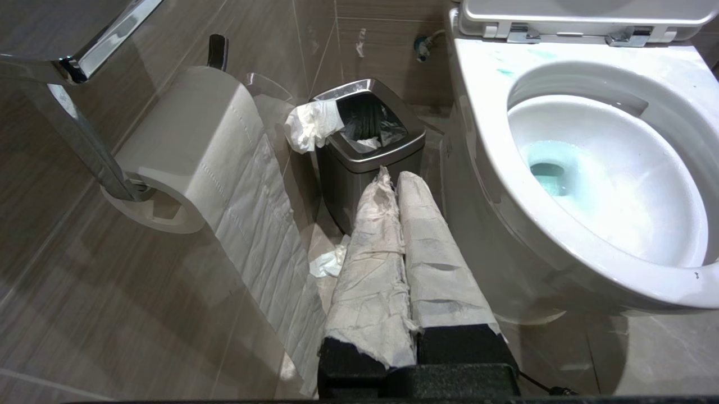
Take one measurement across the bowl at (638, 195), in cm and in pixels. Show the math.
Physical size ≈ 33.5 cm
Edge pixels: (528, 100), (704, 251)
Size in the image = sqrt((704 - 528)^2 + (251 - 100)^2) = 232 px
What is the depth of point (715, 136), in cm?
49.5
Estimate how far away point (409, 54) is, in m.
1.061
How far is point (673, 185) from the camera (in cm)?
53.8
